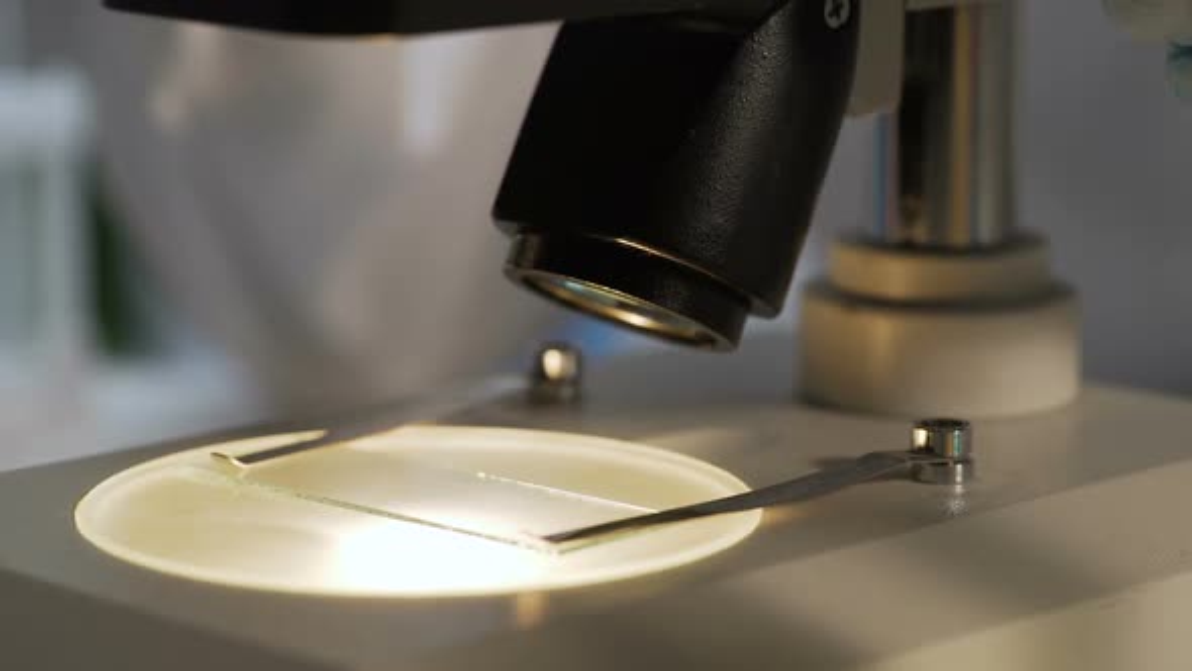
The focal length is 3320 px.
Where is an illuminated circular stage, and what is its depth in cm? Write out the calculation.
Location: (409, 512)
Endpoints: (75, 518), (754, 512)
Span in pixels = √((754 - 75)² + (518 - 512)²) = 679 px
True span ≈ 9.4 cm
Depth = focal length × true span / span in pixels = 3320 × 9.4 / 679 = 46.0 cm
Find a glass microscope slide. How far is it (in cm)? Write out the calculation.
Location: (433, 494)
Endpoints: (211, 465), (651, 510)
Span in pixels = √((651 - 211)² + (510 - 465)²) = 442 px
True span ≈ 6.2 cm
Depth = focal length × true span / span in pixels = 3320 × 6.2 / 442 = 46.6 cm
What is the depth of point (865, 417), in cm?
52.7
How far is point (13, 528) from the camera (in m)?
0.447
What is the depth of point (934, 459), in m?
0.476
